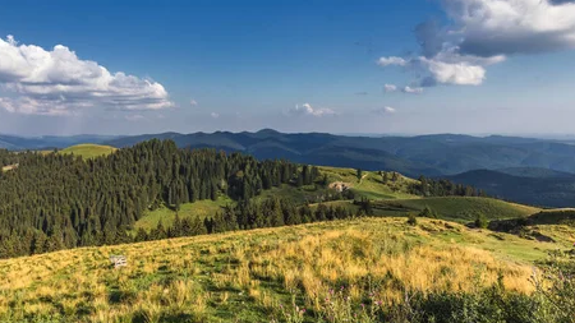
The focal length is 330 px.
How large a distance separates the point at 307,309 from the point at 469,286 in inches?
164

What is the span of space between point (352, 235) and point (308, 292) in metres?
9.90

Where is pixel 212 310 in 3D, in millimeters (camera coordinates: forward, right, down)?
(9045, -2075, 4141)

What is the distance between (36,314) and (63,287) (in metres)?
3.51

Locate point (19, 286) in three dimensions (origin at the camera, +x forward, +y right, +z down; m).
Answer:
(14.39, -12.15, 5.75)

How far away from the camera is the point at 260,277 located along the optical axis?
12165 millimetres

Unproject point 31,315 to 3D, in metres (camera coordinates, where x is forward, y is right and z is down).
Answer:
(10.01, -8.07, 4.91)

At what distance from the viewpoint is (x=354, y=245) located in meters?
16.4

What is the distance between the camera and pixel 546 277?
682cm

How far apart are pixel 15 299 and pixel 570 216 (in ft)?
230

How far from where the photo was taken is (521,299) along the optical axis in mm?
6876

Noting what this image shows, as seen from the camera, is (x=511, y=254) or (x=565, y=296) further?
(x=511, y=254)

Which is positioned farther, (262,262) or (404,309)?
(262,262)

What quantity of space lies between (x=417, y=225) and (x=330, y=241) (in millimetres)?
15489

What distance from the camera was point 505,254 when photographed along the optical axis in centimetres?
1902

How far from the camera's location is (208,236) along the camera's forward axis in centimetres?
3400

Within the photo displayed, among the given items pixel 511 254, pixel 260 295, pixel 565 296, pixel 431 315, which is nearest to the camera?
pixel 565 296

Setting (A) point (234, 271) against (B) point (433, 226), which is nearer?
(A) point (234, 271)

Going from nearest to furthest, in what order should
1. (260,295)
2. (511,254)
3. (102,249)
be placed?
1. (260,295)
2. (511,254)
3. (102,249)

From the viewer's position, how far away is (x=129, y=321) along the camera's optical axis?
8.33m

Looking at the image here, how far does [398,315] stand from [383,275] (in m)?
4.18

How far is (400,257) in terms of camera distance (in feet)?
44.1

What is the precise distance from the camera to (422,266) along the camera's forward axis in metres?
12.0
